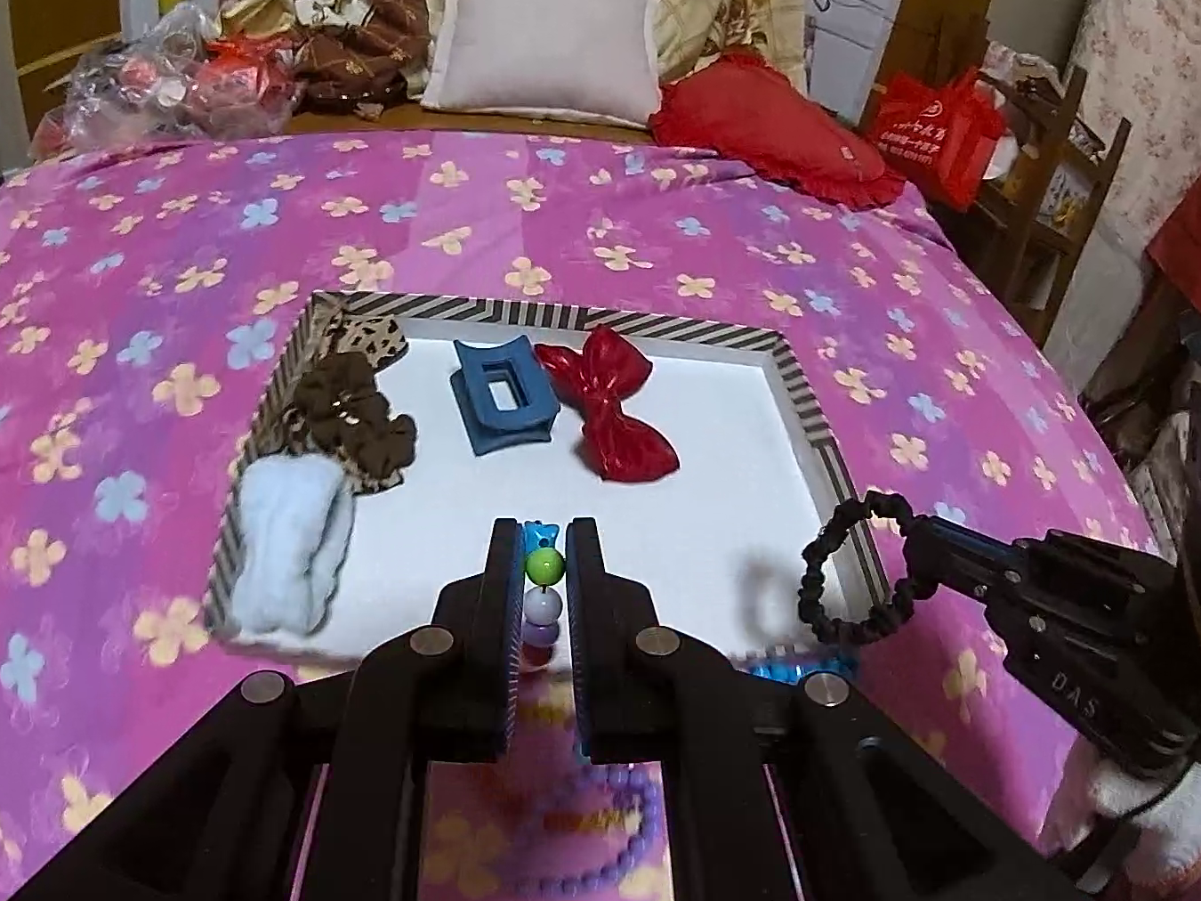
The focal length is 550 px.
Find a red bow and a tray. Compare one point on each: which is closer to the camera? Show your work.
Red bow: pixel (593, 380), depth ≈ 32.8 cm
Tray: pixel (717, 533), depth ≈ 29.0 cm
Compare the depths: 29.0 < 32.8
Closer: tray
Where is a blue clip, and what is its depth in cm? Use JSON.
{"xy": [490, 428], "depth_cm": 30.6}
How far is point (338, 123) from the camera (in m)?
0.72
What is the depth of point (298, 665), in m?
0.21
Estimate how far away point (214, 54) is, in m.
0.64
